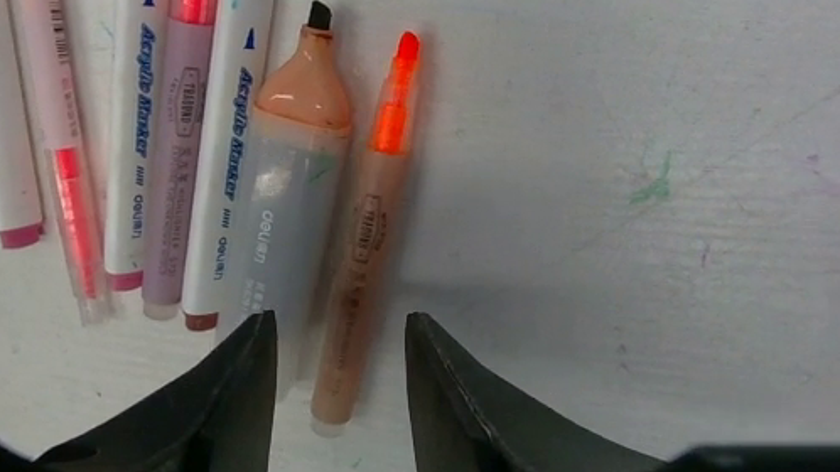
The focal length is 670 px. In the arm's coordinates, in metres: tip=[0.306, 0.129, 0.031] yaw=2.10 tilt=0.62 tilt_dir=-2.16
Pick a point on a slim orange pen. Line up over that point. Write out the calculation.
Slim orange pen: at (363, 257)
Going straight down, the gripper lands at: (358, 270)
Error right in the picture ~ 0.002 m
Error up in the picture ~ 0.003 m
Picture right, in the arm's axes = (cos(yaw), sin(yaw)) = (cos(2.10), sin(2.10)) = (-0.505, 0.863)
Picture up, in the arm's axes = (-sin(yaw), cos(yaw)) = (-0.863, -0.505)
Move = error right * picture right + error up * picture up = 0.002 * (-0.505, 0.863) + 0.003 * (-0.863, -0.505) = (-0.004, 0.000) m
Goal = tip + move = (0.306, 0.129) + (-0.004, 0.000) = (0.302, 0.129) m
Length of the move = sqrt((-0.004)**2 + 0.000**2) = 0.004 m
Lined up before the move (within 0.02 m)? 0.004 < 0.02, so yes
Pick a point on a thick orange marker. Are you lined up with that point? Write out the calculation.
Thick orange marker: at (296, 164)
Going straight down, the gripper lands at: (358, 270)
Error right in the picture ~ -0.013 m
Error up in the picture ~ 0.027 m
Picture right, in the arm's axes = (cos(yaw), sin(yaw)) = (cos(2.10), sin(2.10)) = (-0.505, 0.863)
Picture up, in the arm's axes = (-sin(yaw), cos(yaw)) = (-0.863, -0.505)
Move = error right * picture right + error up * picture up = -0.013 * (-0.505, 0.863) + 0.027 * (-0.863, -0.505) = (-0.017, -0.025) m
Goal = tip + move = (0.306, 0.129) + (-0.017, -0.025) = (0.289, 0.104) m
Length of the move = sqrt((-0.017)**2 + (-0.025)**2) = 0.030 m
Lined up (within 0.02 m)? 0.030 >= 0.02, so no
